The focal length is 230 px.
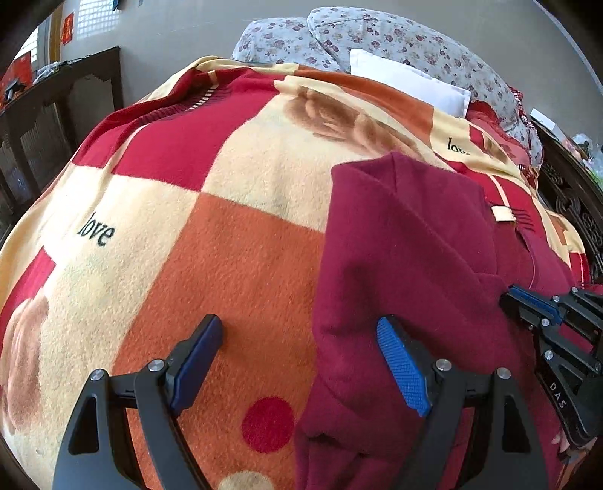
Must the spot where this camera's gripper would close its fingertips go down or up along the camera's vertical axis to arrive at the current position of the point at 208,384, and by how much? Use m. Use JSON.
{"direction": "down", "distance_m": 0.031}

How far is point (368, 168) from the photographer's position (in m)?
0.131

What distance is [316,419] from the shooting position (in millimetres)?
95

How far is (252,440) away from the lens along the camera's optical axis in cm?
8.7

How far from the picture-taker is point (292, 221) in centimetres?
14.4

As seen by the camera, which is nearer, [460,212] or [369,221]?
[369,221]

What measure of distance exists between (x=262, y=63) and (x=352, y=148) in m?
0.642

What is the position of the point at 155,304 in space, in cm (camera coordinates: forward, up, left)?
(10.8, -2.8, 8.0)

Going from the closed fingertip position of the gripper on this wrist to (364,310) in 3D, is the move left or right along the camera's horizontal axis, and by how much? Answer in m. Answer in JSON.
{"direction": "right", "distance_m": 0.033}

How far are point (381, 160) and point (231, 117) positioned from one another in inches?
5.67

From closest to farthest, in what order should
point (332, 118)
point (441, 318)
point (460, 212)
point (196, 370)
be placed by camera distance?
point (196, 370) < point (441, 318) < point (460, 212) < point (332, 118)

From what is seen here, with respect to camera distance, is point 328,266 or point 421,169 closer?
point 328,266

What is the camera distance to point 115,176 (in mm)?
151

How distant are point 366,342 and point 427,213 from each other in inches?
3.62

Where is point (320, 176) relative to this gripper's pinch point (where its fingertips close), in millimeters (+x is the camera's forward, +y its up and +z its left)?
(21, 88, -14)

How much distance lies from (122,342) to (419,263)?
0.169 meters

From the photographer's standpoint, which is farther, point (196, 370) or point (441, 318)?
point (441, 318)

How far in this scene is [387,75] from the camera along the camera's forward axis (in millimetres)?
477

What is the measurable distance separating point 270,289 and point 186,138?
0.149m

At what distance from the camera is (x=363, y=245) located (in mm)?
112

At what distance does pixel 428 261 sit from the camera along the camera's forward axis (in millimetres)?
115

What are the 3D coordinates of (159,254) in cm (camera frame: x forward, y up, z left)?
(12.2, -0.1, 8.5)

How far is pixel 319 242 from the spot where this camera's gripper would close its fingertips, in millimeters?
45

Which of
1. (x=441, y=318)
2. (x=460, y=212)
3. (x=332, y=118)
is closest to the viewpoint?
(x=441, y=318)

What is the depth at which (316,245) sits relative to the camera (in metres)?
0.142

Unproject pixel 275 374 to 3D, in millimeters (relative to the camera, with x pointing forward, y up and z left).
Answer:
(108, -62, 13)

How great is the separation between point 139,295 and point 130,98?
5.300 feet
